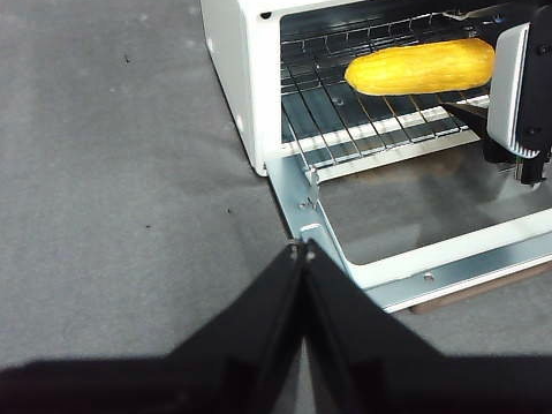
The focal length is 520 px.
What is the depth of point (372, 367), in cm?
6.0
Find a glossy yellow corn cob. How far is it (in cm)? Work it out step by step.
Position in the image: (453, 64)
Edge pixels: (417, 45), (422, 92)
Apparent size = √((422 - 417)² + (92 - 45)²) = 47 px
Real size ≈ 3.9 cm
Depth = focal length × real size / apparent size = 520 × 3.9 / 47 = 43.1 cm
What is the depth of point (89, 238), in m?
0.457
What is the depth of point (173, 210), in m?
0.478
